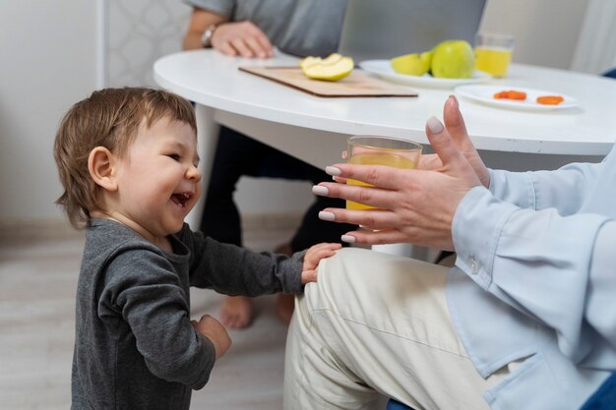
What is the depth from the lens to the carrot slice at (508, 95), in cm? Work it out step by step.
Edge pixels: (494, 94), (527, 96)
True span across the view ≈ 6.1 cm
Span in the image = √((527 - 494)² + (96 - 94)²) = 33 px
Focal length ≈ 620 px
Depth = focal length · true span / span in the image = 620 · 6.1 / 33 = 114.6 cm
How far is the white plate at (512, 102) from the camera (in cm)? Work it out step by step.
Edge pixels: (453, 91), (576, 104)
True span across the view ≈ 23.0 cm
Span in the image = √((576 - 453)² + (104 - 91)²) = 124 px
Depth = focal length · true span / span in the image = 620 · 23.0 / 124 = 115.0 cm
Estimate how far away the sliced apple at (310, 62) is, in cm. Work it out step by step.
Edge pixels: (299, 65), (322, 58)
True span across the view ≈ 4.7 cm
Span in the image = √((322 - 299)² + (65 - 58)²) = 24 px
Depth = focal length · true span / span in the image = 620 · 4.7 / 24 = 121.4 cm
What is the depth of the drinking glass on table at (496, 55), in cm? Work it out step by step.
Edge pixels: (494, 33), (495, 77)
True span across the view ≈ 10.7 cm
Span in the image = √((495 - 494)² + (77 - 33)²) = 44 px
Depth = focal length · true span / span in the image = 620 · 10.7 / 44 = 150.8 cm
